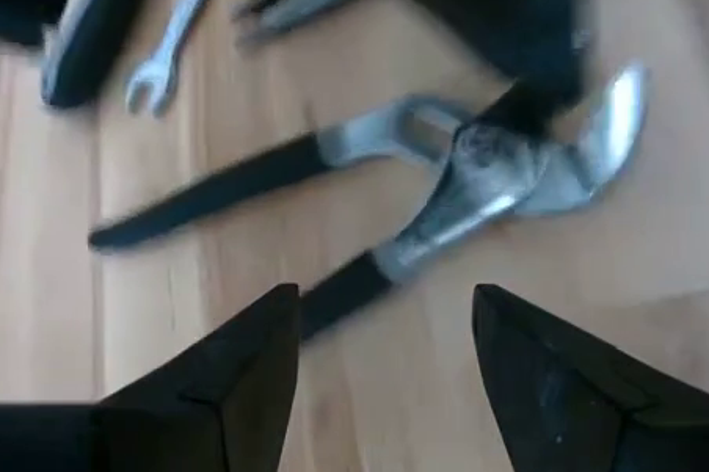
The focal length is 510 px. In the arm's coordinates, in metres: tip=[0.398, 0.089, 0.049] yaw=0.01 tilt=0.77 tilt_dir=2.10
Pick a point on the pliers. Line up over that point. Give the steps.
Pliers: pixel (457, 182)
Spot straight below the gripper: (445, 316)
Error right in the image ≈ 0.007 m
Error up in the image ≈ 0.038 m
Image right, in the arm's axes = (cos(yaw), sin(yaw)) = (cos(0.01), sin(0.01)) = (1.000, 0.010)
Image up, in the arm's axes = (-sin(yaw), cos(yaw)) = (-0.010, 1.000)
Move = error right × image right + error up × image up = 0.007 × (1.000, 0.010) + 0.038 × (-0.010, 1.000) = (0.007, 0.038) m
New position = tip + move = (0.398, 0.089) + (0.007, 0.038) = (0.405, 0.127) m
Length of the move = √(0.007² + 0.038²) = 0.039 m
Lined up before the move (within 0.02 m)? 0.039 ≥ 0.02, so no
